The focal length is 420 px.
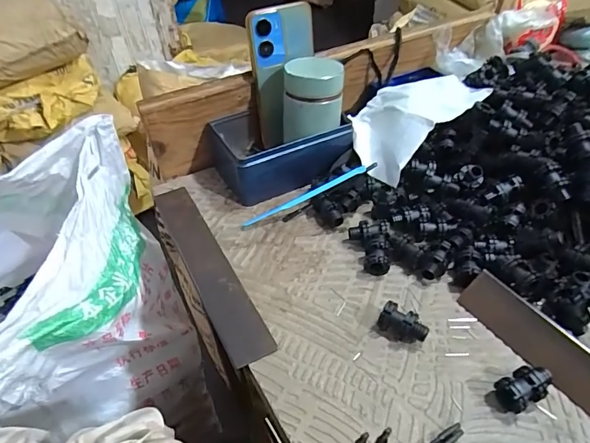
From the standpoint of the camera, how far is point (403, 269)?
1.294 ft

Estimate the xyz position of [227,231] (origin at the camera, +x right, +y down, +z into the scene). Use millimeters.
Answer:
(-71, 10, 444)

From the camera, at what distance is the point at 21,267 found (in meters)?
0.704

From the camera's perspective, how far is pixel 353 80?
561 millimetres

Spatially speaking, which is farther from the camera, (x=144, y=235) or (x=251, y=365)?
(x=144, y=235)

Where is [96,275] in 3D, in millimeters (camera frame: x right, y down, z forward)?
(-219, 60, 468)

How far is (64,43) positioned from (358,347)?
4.653ft

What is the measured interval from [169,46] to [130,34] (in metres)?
0.186

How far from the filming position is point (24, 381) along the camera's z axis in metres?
0.391

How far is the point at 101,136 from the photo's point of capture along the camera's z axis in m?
0.503

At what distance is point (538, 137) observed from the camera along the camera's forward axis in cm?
42.2

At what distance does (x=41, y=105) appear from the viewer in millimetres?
1322

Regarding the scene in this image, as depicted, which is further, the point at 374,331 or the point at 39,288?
the point at 39,288

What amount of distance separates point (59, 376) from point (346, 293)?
1.010ft

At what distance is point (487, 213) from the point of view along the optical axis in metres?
0.400

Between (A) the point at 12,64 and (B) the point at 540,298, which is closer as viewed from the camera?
(B) the point at 540,298

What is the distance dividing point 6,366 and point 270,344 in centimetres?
23.7

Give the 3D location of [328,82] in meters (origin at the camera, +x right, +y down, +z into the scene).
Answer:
(0.034, -0.144, 0.437)

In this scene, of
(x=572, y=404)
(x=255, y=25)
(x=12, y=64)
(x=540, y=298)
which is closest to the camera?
(x=572, y=404)

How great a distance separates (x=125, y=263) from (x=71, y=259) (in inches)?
2.21

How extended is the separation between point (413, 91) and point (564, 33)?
35.4 cm

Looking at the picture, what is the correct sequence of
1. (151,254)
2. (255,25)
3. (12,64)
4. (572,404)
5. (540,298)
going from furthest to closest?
(12,64) > (151,254) > (255,25) > (540,298) > (572,404)

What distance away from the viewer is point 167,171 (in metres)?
0.512
